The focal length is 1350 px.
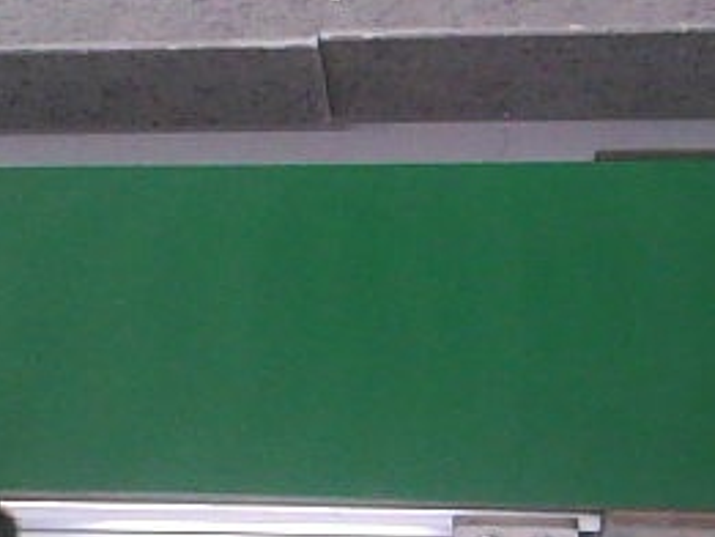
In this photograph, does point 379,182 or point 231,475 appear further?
point 379,182

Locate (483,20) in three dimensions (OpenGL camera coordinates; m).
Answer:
(0.047, 0.093, -0.498)

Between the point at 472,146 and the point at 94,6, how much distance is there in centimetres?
16.1

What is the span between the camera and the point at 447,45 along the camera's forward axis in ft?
1.634

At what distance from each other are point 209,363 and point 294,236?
5.9 centimetres

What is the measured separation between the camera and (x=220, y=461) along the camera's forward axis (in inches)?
15.27

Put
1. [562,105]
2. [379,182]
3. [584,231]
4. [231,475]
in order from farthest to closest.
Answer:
[562,105] > [379,182] > [584,231] > [231,475]

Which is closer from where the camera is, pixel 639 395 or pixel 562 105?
pixel 639 395

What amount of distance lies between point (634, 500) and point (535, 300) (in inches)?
3.18

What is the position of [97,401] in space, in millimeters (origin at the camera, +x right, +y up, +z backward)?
(-77, -39, -411)

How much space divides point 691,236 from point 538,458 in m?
0.103

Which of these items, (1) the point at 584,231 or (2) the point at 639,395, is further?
(1) the point at 584,231

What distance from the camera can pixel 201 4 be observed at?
0.529m

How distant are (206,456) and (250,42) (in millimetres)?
180

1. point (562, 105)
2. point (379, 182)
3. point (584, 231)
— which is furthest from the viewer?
point (562, 105)

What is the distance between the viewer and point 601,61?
49.3 centimetres

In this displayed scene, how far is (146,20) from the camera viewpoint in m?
0.525

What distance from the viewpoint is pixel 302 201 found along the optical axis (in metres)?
0.468

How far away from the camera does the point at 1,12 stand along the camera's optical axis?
0.541 metres

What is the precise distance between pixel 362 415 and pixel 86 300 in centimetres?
10.8

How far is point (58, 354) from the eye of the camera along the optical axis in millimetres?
428

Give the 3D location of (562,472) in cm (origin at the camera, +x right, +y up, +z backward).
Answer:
(5.6, -5.5, -37.1)

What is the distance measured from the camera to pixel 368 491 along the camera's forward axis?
37.4 centimetres
